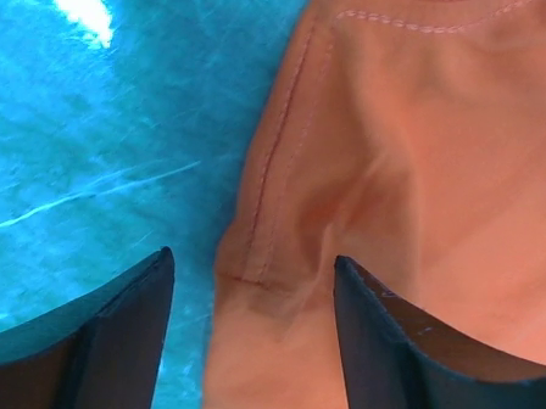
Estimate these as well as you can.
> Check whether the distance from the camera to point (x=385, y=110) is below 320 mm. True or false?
True
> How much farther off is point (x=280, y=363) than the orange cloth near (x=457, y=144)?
Around 44 mm
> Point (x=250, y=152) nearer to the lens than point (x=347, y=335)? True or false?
False
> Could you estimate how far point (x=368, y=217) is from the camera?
Around 171 mm
